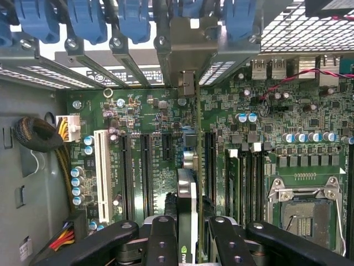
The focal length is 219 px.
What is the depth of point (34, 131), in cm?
15.2
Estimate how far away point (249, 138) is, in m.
0.209
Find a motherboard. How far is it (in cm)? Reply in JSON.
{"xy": [139, 118], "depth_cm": 20.9}
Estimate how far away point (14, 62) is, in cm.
10.3
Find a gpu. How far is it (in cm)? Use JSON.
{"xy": [187, 210], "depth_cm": 12.6}
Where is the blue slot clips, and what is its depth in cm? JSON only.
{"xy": [133, 16], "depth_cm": 8.3}
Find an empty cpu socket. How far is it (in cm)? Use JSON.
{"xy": [303, 213], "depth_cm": 21.6}
